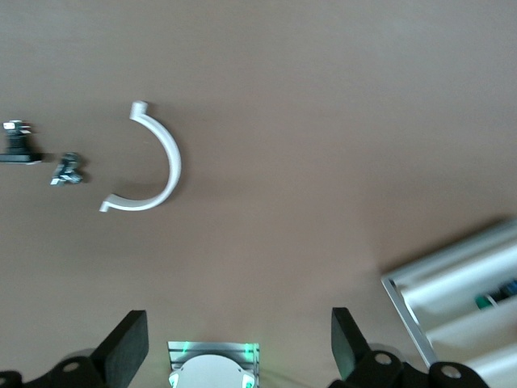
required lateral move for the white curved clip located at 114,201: left
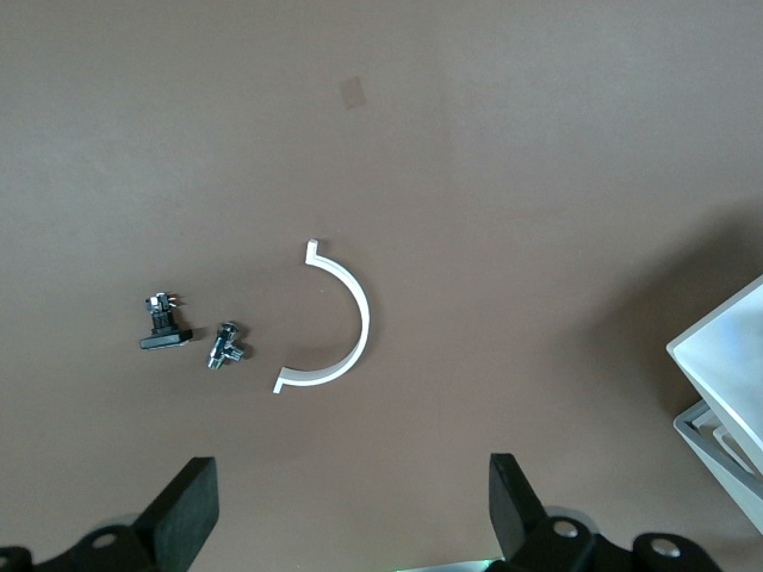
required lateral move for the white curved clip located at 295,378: left
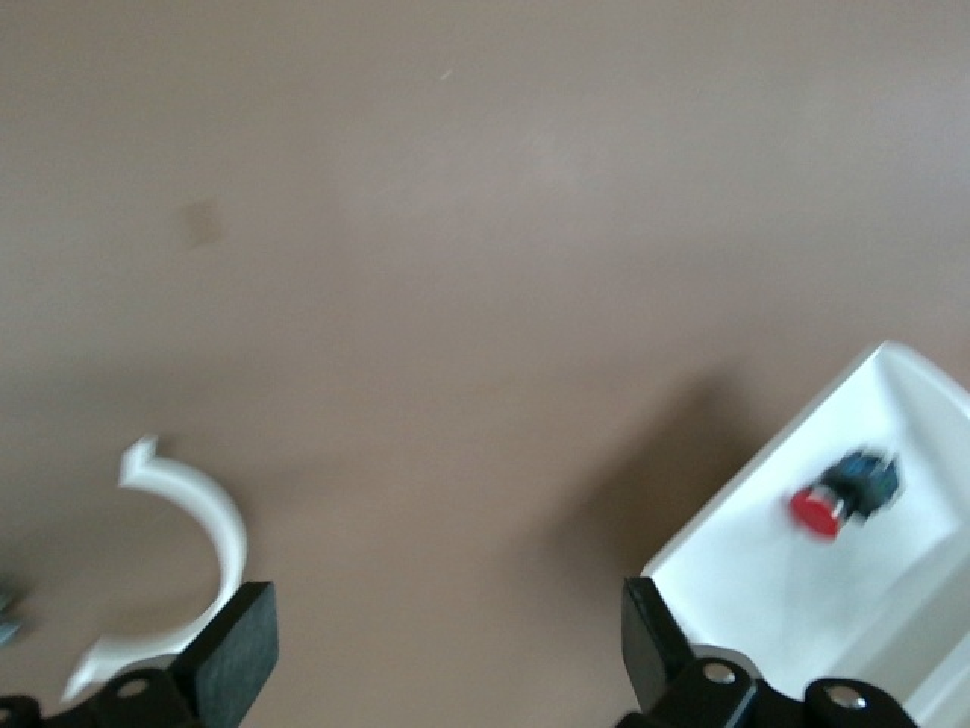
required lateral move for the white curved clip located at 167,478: left
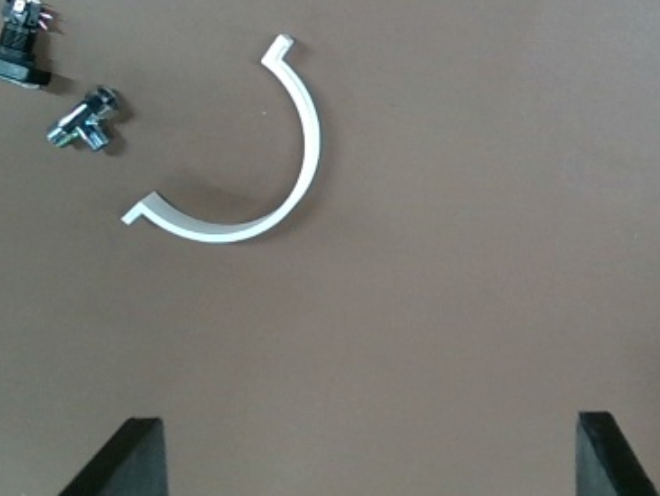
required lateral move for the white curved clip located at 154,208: left
